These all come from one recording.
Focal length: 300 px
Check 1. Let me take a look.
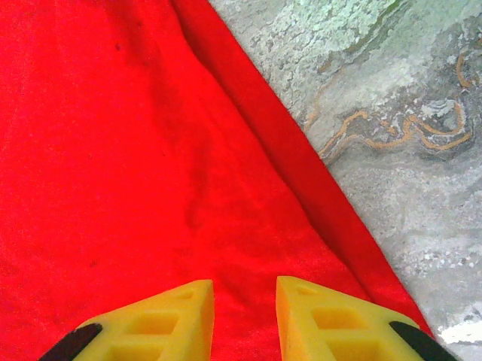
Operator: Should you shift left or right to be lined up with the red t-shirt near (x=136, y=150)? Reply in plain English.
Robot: That's left.
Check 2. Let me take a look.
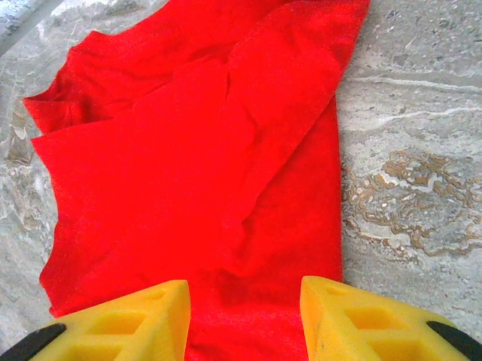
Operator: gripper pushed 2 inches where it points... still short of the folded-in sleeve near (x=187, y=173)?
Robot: yes
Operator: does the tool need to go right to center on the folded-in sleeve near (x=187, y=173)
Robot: no
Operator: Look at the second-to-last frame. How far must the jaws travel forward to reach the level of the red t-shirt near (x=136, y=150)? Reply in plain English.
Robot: I'd say 3.4 inches.
